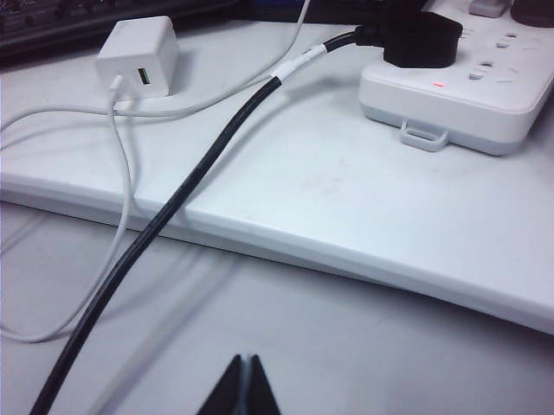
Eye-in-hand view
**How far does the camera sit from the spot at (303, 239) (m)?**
0.178

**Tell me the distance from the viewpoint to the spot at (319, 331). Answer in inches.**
7.8

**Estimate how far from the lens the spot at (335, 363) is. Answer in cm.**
18.6

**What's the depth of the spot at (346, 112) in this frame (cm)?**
24.3

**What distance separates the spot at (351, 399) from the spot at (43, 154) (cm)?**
22.6

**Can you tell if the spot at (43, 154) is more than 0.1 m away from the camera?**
Yep.

